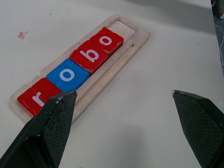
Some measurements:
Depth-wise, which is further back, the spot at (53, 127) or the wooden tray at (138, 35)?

The wooden tray at (138, 35).

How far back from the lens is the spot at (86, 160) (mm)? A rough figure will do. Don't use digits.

One hundred eight millimetres.

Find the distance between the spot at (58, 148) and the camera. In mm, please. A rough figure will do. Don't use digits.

Seventy millimetres.

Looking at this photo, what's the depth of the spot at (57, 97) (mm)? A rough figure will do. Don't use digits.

Seventy-seven millimetres.

